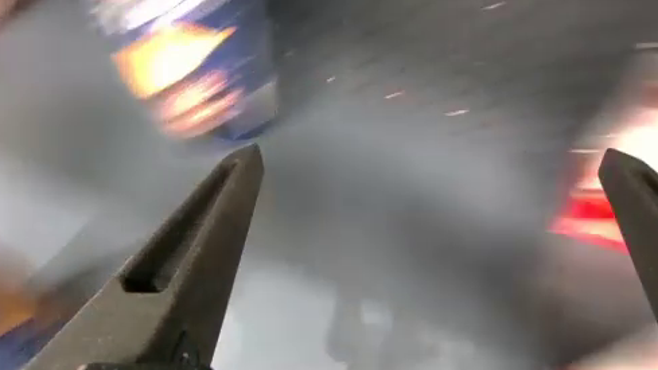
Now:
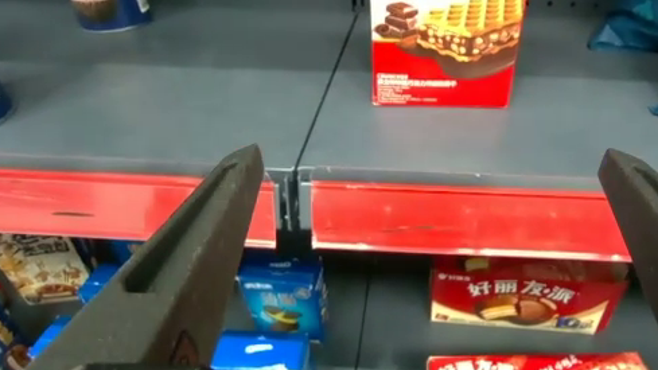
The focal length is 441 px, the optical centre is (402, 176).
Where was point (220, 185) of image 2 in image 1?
on the gripper
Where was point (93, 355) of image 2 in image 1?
on the gripper
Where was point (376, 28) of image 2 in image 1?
out of view
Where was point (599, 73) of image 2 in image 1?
out of view
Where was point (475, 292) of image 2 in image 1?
out of view
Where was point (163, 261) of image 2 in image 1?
on the gripper
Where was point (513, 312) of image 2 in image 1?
out of view
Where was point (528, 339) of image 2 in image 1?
out of view
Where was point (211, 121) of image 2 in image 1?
out of view
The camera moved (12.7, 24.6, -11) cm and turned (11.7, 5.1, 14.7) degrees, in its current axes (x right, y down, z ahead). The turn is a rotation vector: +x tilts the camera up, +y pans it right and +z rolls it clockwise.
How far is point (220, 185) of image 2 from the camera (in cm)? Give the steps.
Same point in image 1: it moves with the camera, so can't triangulate
Depth ≈ 10.6 cm
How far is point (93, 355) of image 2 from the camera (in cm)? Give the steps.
Same point in image 1: it moves with the camera, so can't triangulate
Depth ≈ 6.3 cm
